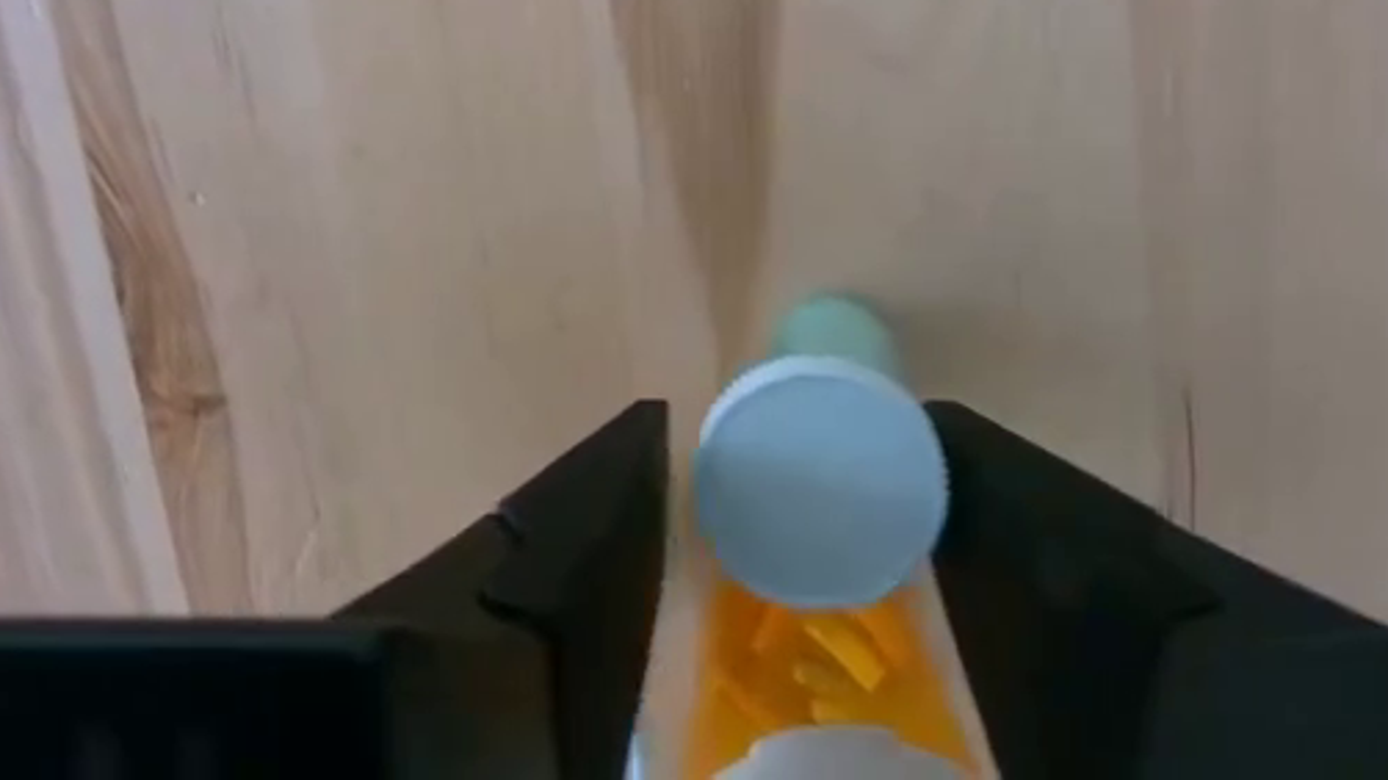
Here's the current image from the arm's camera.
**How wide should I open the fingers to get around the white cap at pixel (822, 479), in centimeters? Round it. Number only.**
2

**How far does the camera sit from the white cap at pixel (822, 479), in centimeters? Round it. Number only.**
8

